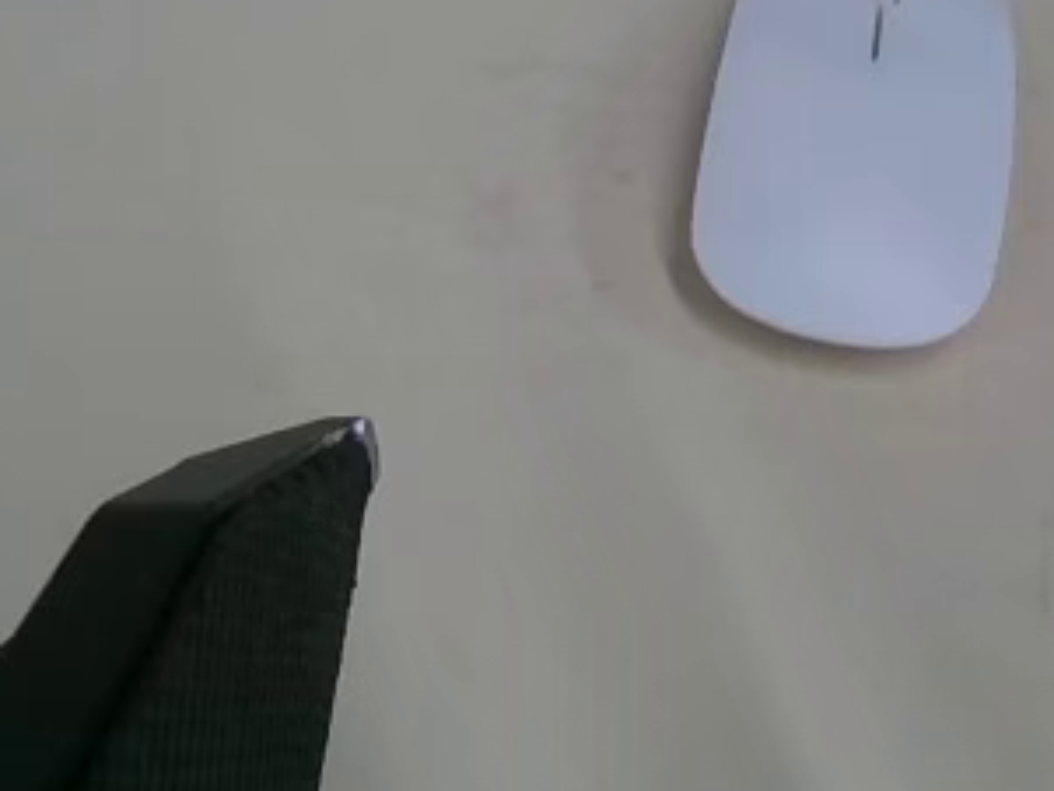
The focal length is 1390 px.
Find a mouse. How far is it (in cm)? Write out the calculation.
Pixel: (856, 141)
Opposite edges: (708, 121), (1008, 174)
Apparent span = sqrt((1008 - 708)^2 + (174 - 121)^2) = 305 px
Actual span ≈ 5.6 cm
Depth = focal length * actual span / apparent span = 1390 * 5.6 / 305 = 25.5 cm
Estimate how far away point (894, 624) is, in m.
0.202
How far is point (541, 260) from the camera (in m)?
0.245
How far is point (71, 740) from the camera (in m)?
0.060
